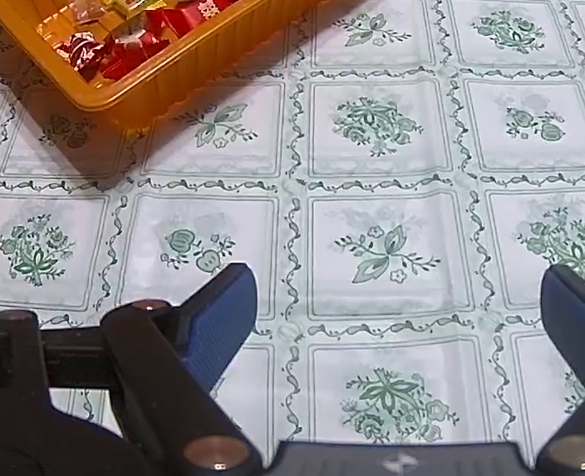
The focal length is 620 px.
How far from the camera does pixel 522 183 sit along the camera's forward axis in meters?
0.342

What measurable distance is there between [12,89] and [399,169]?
27.8 centimetres

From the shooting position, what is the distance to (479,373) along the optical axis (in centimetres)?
29.0

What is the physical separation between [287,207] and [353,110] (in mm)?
81

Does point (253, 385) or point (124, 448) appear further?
point (253, 385)

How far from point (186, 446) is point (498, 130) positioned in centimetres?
33.7

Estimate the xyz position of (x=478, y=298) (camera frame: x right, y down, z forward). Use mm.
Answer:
(94, 33, 308)

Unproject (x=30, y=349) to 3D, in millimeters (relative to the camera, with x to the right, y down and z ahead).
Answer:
(-40, 18, 88)

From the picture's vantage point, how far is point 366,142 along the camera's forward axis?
0.365 metres

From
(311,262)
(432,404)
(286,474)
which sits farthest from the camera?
(311,262)

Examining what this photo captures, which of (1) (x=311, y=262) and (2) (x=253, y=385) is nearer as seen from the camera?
(2) (x=253, y=385)

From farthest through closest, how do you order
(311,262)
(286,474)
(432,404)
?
(311,262) → (432,404) → (286,474)

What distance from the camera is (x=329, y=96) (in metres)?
0.386

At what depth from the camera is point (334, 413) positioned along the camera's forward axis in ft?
0.941

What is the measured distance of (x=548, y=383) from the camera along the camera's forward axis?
284 millimetres

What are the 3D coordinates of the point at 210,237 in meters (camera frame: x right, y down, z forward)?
(-0.045, 0.000, 0.339)

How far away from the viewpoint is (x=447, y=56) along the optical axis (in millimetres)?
396

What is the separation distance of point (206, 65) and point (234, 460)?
0.340 meters

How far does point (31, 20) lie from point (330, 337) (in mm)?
333

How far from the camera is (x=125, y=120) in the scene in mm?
362

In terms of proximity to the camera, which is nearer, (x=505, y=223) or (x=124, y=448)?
(x=124, y=448)

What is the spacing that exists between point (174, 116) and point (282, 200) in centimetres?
9.5

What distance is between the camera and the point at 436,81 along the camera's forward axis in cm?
38.6
